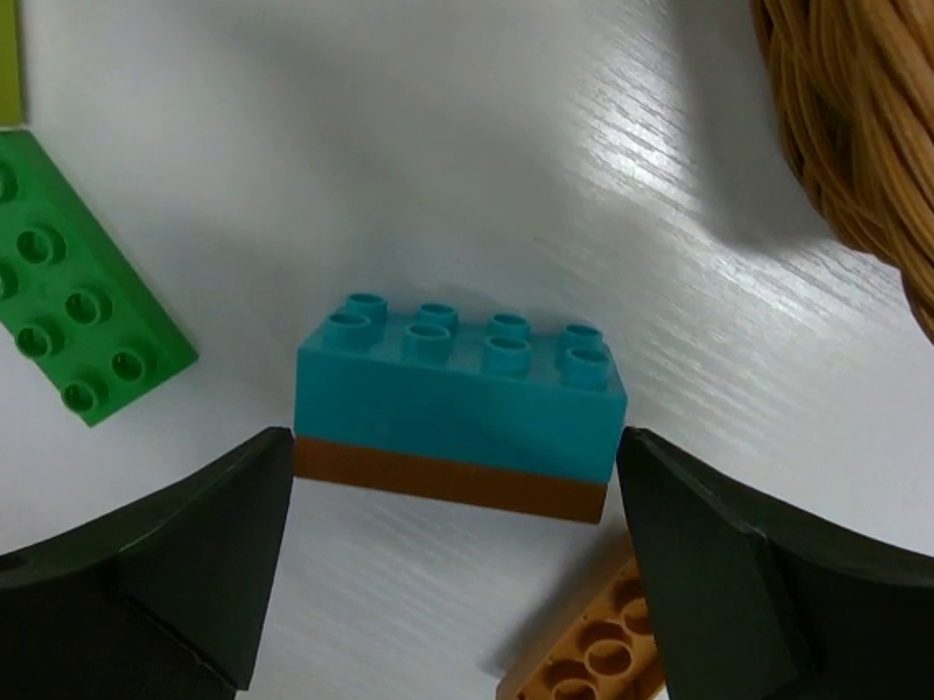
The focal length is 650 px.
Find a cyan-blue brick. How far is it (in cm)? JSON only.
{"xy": [430, 384], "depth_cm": 12.4}
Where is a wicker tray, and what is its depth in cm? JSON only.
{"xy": [870, 30], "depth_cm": 7.2}
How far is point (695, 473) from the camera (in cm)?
11.2
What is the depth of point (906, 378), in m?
0.145
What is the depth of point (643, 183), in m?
0.136
